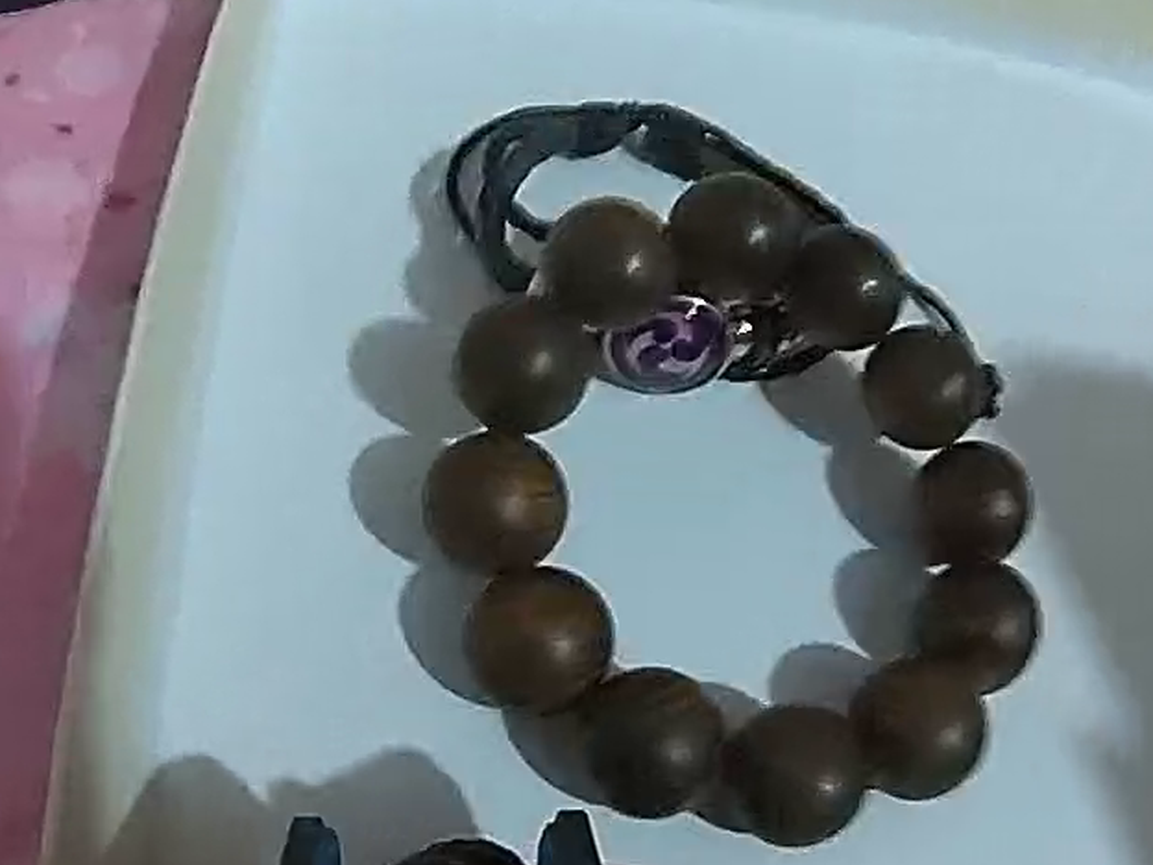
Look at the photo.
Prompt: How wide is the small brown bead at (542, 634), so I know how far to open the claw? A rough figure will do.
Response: Roughly 2 cm.

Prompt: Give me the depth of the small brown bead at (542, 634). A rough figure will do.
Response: Close to 14 cm.

